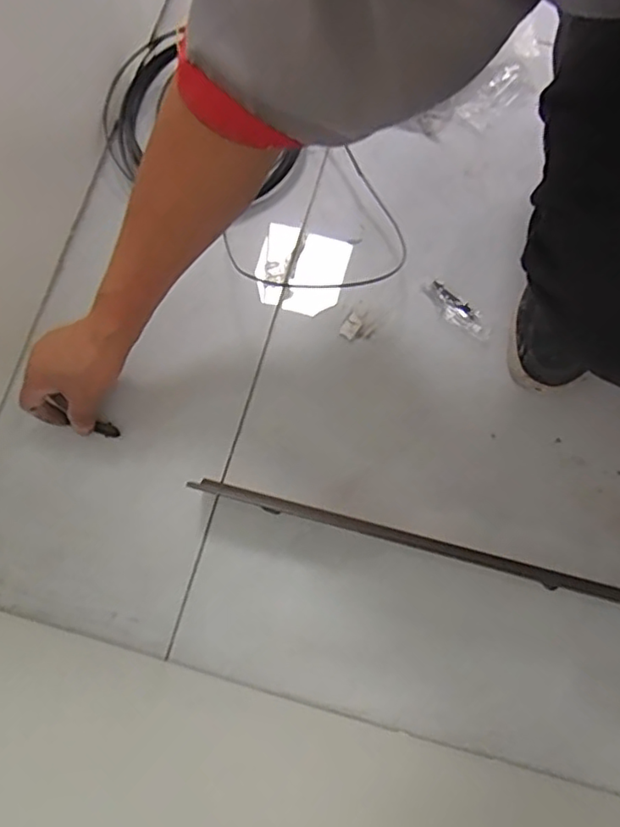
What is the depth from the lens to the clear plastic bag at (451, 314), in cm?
61.5
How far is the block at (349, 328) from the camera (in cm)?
61.8
